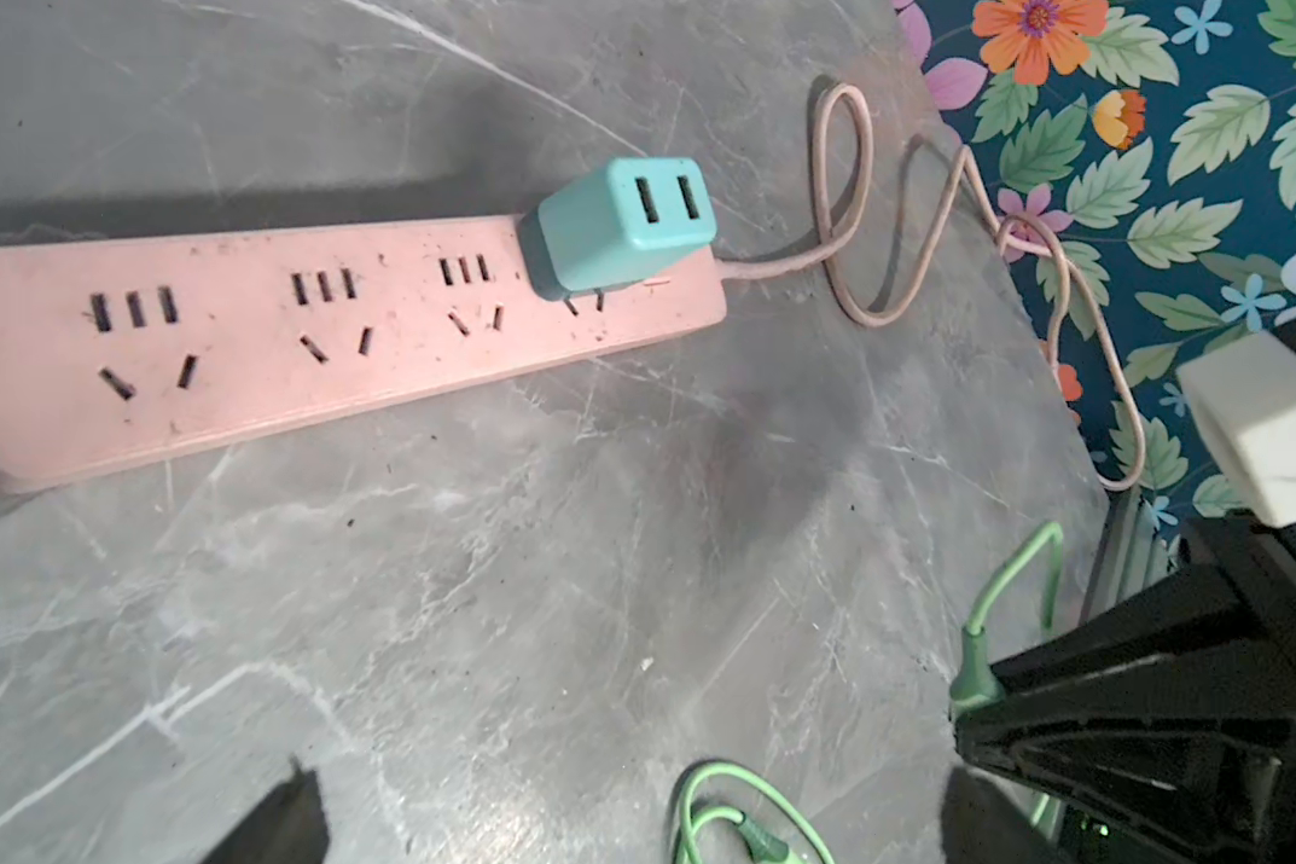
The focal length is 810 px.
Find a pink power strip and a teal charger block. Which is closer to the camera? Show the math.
Pink power strip: pixel (137, 352), depth ≈ 17.2 cm
Teal charger block: pixel (628, 221), depth ≈ 22.0 cm
Comparison: 17.2 < 22.0
Closer: pink power strip
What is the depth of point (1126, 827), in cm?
21.2
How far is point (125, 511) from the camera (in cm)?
18.7
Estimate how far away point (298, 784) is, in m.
0.095
